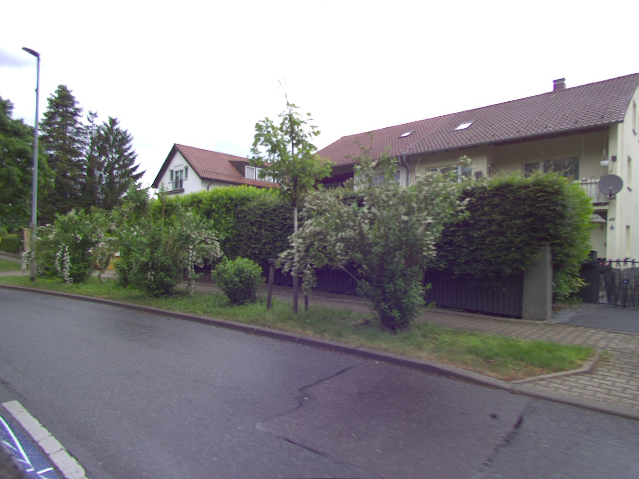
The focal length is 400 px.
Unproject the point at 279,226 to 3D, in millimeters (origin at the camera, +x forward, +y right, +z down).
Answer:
(11393, -1145, -357)

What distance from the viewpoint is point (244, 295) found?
8822 mm

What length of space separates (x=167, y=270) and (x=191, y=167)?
2725cm

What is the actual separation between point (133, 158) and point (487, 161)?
37945 mm

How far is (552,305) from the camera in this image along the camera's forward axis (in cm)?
677

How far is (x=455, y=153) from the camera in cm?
1862

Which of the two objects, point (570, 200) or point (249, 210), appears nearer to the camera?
point (570, 200)

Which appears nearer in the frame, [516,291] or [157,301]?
[516,291]

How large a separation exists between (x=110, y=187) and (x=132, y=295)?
35497mm

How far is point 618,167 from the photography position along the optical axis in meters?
14.2

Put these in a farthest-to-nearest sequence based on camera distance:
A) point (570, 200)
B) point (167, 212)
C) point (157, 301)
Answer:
1. point (167, 212)
2. point (157, 301)
3. point (570, 200)

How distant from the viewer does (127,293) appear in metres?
11.9

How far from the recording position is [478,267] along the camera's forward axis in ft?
24.9

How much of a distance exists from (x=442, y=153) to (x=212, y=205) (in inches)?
445

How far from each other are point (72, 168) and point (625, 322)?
45.9 metres

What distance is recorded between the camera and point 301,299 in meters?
10.4

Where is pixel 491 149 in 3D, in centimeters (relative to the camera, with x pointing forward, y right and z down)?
(1791, 779, -395)

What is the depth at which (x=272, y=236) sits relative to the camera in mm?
11454

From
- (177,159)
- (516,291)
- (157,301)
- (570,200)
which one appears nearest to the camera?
(570,200)

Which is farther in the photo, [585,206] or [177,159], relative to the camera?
[177,159]

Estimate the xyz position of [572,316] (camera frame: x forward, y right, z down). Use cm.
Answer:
(720, 463, 137)

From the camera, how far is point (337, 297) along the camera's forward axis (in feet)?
33.7

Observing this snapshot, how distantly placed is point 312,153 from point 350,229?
2339 millimetres
